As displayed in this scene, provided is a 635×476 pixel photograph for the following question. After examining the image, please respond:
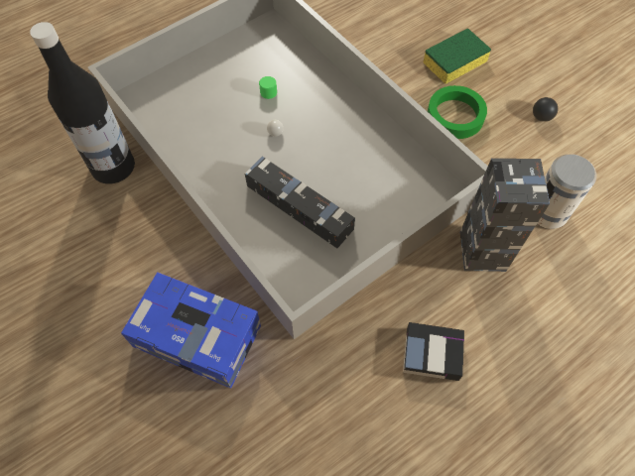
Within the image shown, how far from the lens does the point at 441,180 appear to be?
101.6 centimetres

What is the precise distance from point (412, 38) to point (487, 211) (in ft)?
1.712

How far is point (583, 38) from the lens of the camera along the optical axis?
1.181 m

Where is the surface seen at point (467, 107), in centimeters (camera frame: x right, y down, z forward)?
(27.6, -24.0, 109.7)

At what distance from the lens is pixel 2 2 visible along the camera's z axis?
4.056 ft

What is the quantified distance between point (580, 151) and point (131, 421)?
858mm

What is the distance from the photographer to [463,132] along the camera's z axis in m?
1.047

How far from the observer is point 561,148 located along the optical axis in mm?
1052

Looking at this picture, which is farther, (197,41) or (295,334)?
(197,41)

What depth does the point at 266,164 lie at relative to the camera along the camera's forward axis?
0.986 metres

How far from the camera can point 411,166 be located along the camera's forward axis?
40.61 inches

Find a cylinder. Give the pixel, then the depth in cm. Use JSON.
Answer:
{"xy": [268, 87], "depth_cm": 108.1}

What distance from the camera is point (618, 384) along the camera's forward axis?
852mm

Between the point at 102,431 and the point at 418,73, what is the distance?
821 mm

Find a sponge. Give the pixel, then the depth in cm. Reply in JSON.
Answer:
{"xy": [456, 56], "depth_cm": 111.4}

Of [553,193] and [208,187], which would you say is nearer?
[553,193]

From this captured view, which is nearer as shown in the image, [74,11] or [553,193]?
[553,193]

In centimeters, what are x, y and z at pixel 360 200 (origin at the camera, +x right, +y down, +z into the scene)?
(7.2, -6.2, 99.8)

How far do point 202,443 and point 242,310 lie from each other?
0.188m
